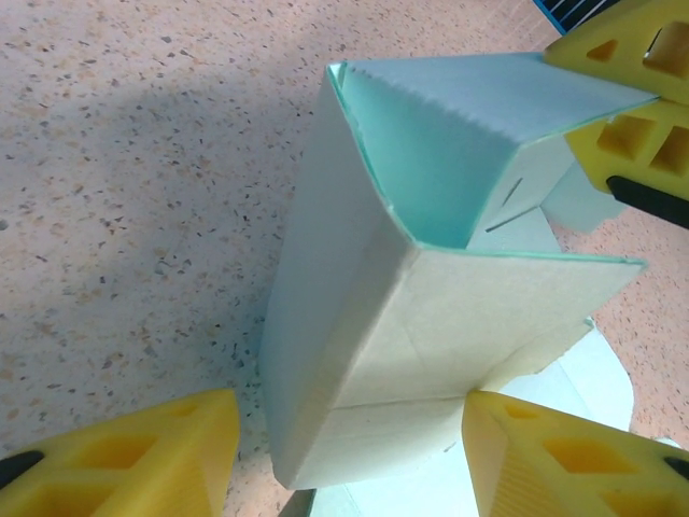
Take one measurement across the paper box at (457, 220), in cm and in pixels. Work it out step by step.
Real size ≈ 10.4 cm
Edge pixels: (444, 448), (467, 56)
Apparent size = √((467 - 444)² + (448 - 56)²) = 393 px
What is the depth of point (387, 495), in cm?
14.9
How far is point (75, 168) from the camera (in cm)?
14.2
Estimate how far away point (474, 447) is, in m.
0.087
